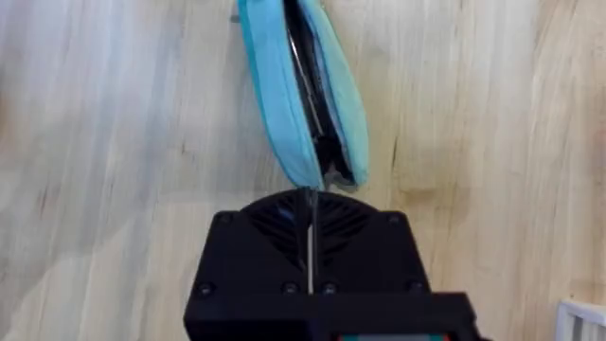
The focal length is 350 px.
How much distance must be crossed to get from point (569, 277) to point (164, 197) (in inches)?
16.31

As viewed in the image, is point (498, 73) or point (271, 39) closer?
point (271, 39)

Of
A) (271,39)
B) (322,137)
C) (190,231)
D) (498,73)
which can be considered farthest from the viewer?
(498,73)

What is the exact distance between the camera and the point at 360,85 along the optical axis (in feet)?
1.167

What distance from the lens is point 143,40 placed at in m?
0.350

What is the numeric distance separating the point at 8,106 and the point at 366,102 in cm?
35.4

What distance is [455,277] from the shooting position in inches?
13.61

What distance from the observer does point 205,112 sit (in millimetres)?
347

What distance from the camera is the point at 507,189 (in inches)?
13.96

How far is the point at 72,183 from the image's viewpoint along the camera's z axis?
0.337 meters

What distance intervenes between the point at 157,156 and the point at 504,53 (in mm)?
372

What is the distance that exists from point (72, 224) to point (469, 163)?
15.62 inches

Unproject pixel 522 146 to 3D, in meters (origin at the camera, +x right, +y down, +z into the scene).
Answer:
(0.222, -0.020, 0.359)

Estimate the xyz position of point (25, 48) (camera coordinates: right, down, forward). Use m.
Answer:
(-0.281, -0.116, 0.345)

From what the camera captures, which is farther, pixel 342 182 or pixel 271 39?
pixel 342 182

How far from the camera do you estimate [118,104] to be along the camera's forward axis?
0.344 meters

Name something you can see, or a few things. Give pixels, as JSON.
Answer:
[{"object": "unzipped bag", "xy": [301, 85]}]

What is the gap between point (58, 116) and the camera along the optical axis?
1.119ft
